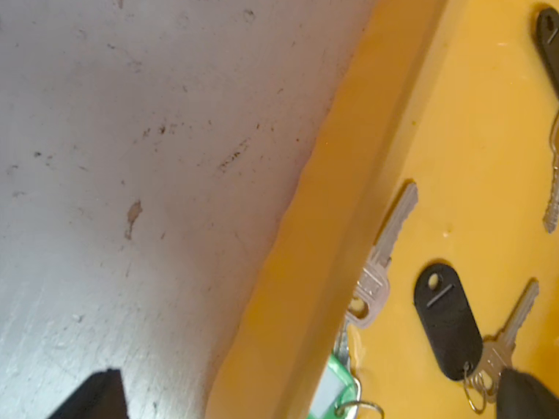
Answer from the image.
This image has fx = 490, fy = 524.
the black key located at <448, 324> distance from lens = 20.4 cm
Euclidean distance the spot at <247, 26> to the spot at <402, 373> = 13.7 cm
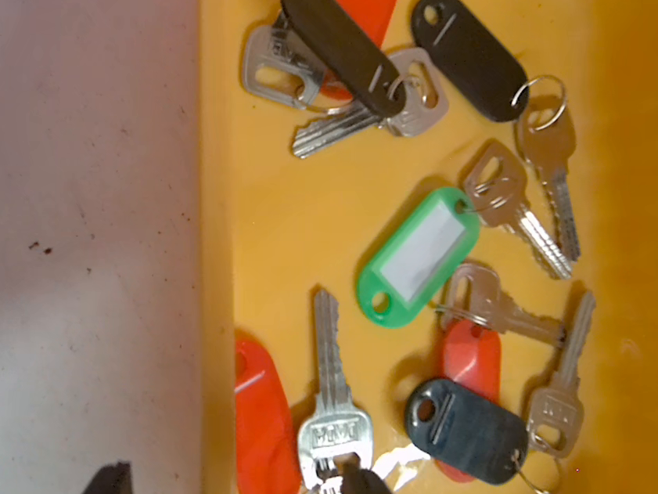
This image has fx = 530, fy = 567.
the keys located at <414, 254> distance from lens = 17.4 cm
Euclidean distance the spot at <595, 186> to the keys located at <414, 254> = 7.5 cm
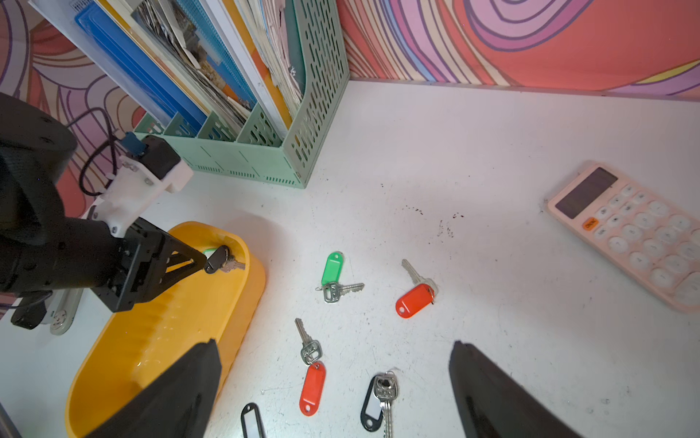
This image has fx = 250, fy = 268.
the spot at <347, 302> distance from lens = 31.2 cm
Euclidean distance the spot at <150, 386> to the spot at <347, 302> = 25.2 cm
